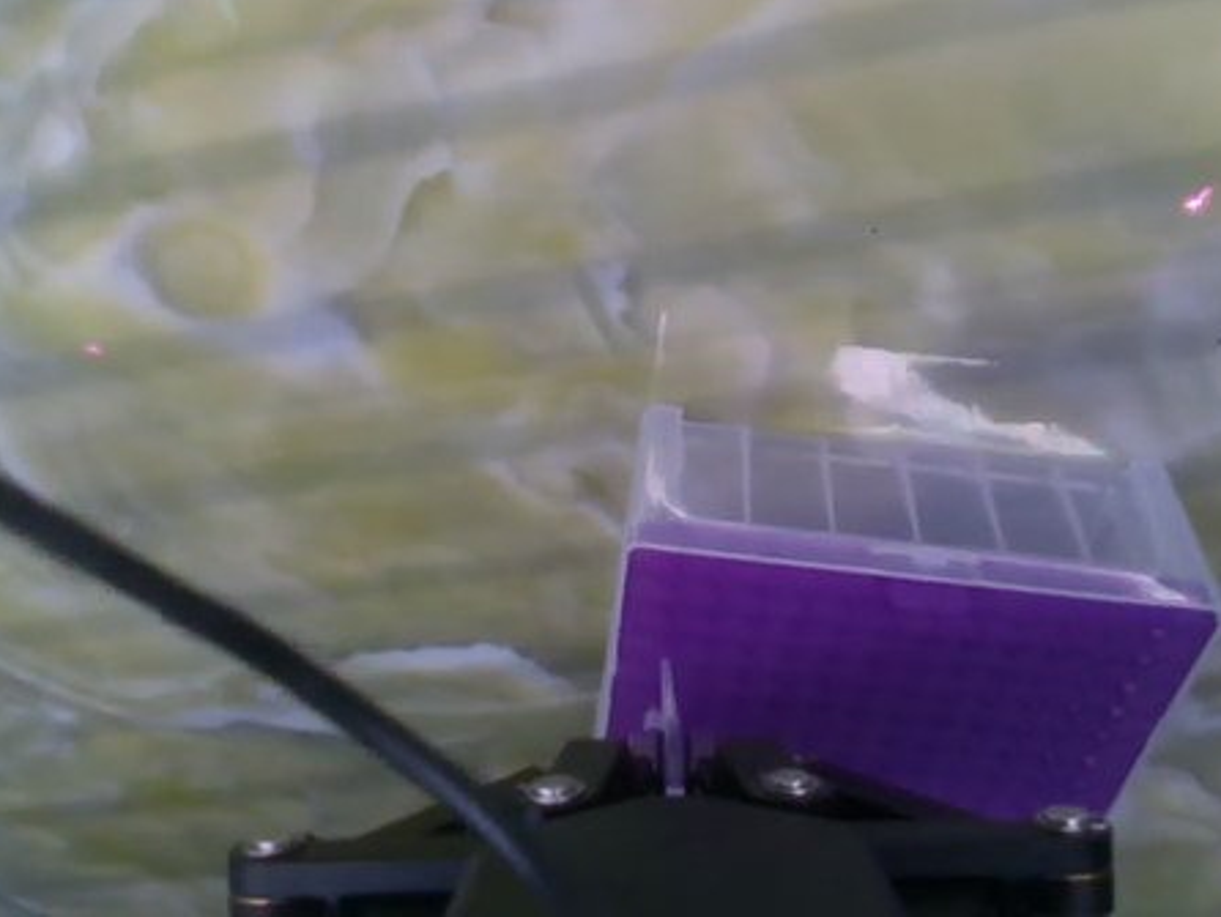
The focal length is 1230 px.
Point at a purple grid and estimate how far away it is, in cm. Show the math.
Position in the image: (981, 693)
Edge pixels: (618, 660), (1157, 719)
Size in pixels = √((1157 - 618)² + (719 - 660)²) = 542 px
Actual size ≈ 11.7 cm
Depth = focal length · actual size / size in pixels = 1230 · 11.7 / 542 = 26.6 cm
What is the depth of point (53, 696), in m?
0.353
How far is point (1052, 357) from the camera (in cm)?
26.4
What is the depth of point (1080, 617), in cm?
25.0
